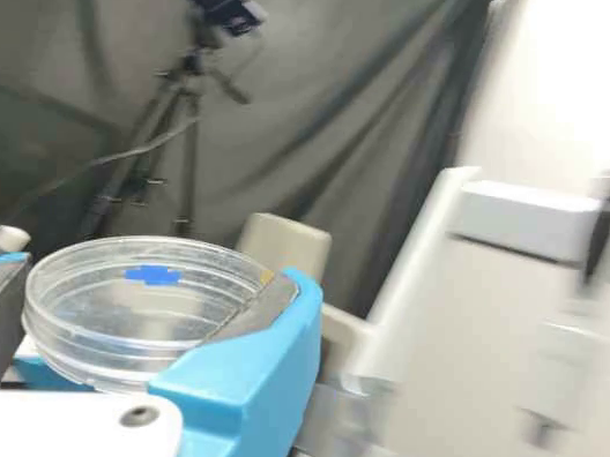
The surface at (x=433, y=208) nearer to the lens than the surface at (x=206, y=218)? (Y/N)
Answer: Y
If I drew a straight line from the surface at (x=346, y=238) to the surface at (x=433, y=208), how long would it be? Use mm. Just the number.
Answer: 837
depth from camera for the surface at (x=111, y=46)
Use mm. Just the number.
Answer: 857
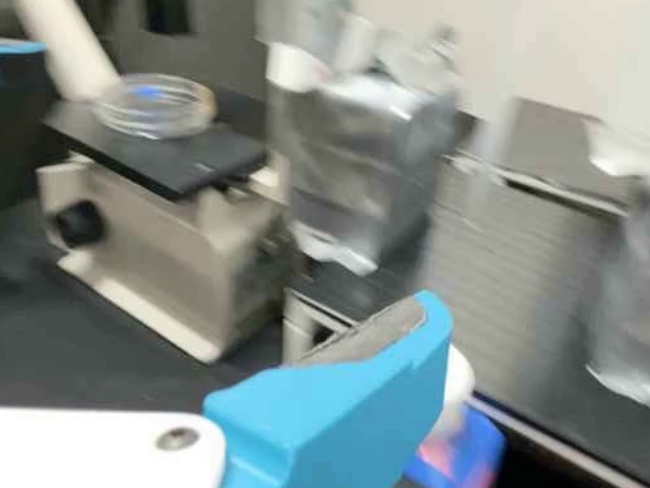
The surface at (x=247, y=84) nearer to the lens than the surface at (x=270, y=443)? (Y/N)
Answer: N
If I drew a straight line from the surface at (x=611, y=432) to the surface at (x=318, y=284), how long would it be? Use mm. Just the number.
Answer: 204
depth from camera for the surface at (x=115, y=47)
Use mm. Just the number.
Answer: 840
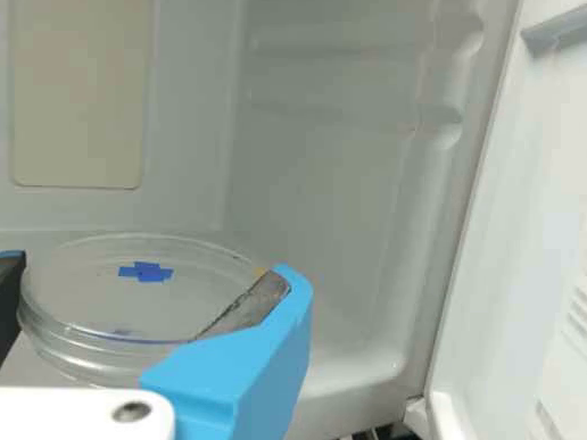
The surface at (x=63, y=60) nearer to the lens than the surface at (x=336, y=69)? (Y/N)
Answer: N
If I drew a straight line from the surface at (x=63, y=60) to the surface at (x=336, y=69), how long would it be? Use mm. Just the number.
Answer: 227
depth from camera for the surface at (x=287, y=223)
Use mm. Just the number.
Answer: 395
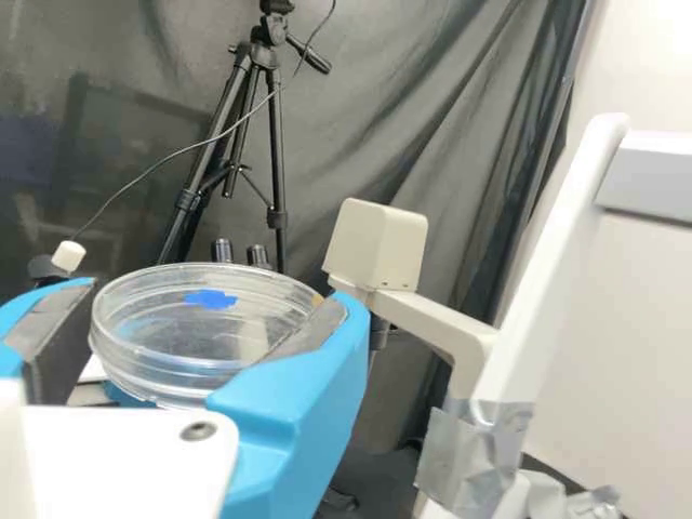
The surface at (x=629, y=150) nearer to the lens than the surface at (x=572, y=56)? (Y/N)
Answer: Y
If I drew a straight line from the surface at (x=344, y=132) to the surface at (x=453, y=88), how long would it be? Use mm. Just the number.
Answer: 294
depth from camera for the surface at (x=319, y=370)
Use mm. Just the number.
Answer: 87
